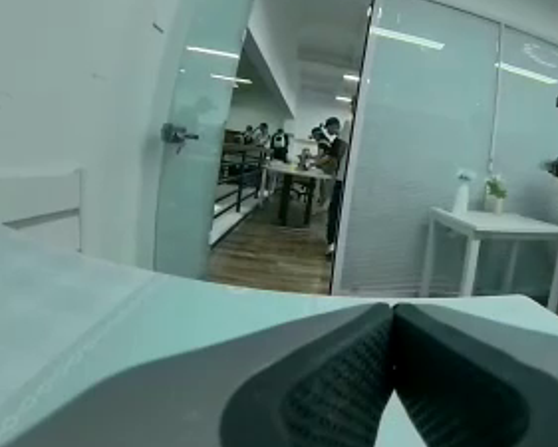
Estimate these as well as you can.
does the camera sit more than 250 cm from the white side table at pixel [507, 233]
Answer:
No
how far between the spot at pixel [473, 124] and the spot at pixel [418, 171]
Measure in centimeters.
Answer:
About 59.0 cm
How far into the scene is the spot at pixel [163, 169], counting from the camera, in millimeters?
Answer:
About 1268 mm
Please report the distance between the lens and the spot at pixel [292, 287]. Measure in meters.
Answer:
About 2.388 m
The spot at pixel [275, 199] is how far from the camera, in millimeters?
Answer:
About 5275 mm
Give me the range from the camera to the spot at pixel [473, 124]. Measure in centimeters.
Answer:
About 179.0 cm
